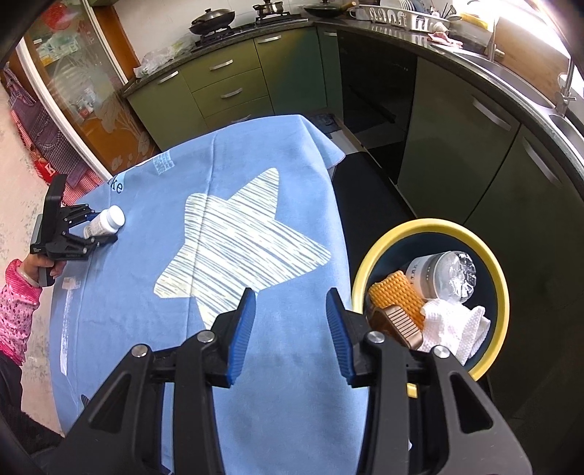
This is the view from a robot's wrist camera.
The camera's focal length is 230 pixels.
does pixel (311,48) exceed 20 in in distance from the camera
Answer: Yes.
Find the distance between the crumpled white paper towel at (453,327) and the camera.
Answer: 7.7 in.
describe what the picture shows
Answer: Looking down at a kitchen, there's a table with a blue cloth and a striped star on it, a round yellow-rimmed container of odds and ends to the right, a person's hand with a black gripper by a white bottle at the left, and more black gripper jaws at the bottom.
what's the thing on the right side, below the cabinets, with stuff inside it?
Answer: It's a round bin or tub with a yellow rim and a dark blue inside.
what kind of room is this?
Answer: It's a kitchen with green cabinets and dark countertops.
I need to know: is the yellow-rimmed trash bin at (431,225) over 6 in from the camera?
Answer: Yes.
